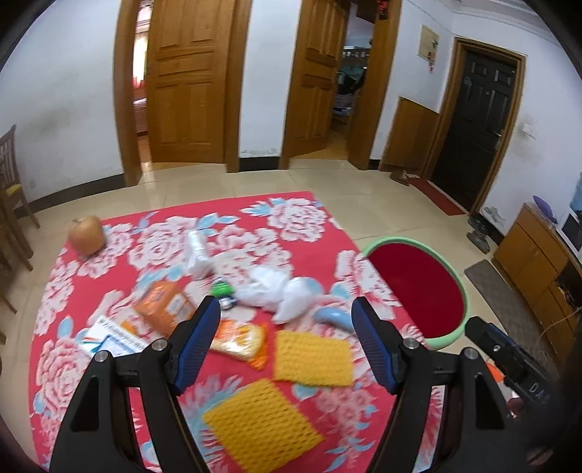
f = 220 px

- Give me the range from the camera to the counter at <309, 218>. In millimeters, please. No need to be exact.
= 417
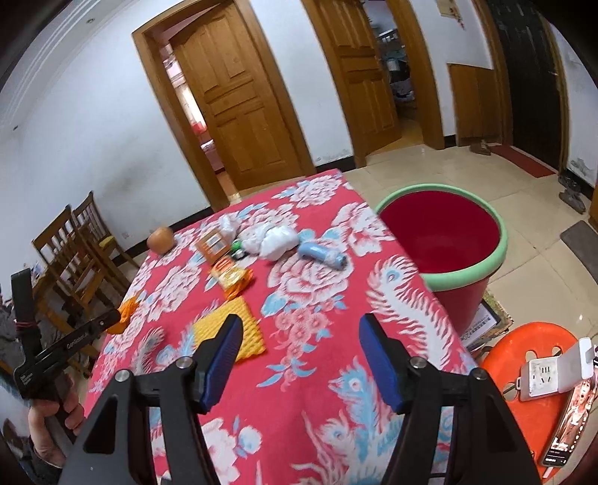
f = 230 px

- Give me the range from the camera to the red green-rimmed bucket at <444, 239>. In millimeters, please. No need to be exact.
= 422
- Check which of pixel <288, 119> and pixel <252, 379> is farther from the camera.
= pixel <288, 119>
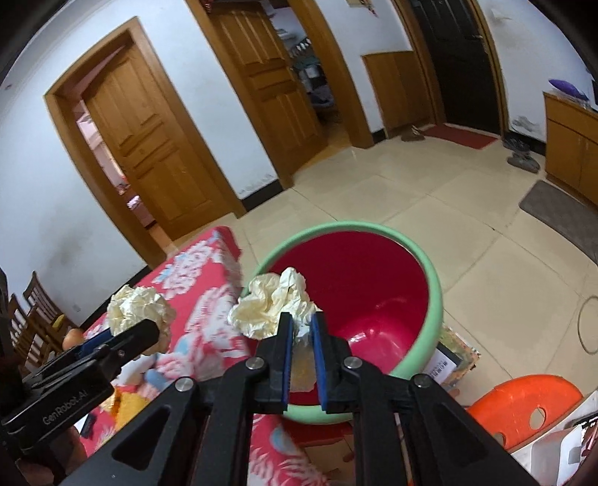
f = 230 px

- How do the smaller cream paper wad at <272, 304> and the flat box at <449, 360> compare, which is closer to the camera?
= smaller cream paper wad
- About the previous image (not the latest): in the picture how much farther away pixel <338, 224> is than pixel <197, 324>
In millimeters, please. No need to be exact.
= 88
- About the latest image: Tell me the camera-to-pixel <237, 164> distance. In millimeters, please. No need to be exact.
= 1664
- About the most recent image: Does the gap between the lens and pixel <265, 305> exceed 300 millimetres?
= No
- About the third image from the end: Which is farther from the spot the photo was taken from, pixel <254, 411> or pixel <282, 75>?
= pixel <282, 75>
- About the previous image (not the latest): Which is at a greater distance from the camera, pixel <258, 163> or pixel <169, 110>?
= pixel <258, 163>
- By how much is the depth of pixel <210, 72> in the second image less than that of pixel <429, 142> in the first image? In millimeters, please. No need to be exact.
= 690
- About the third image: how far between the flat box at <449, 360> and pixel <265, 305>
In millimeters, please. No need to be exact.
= 377
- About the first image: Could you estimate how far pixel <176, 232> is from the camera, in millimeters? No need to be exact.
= 345
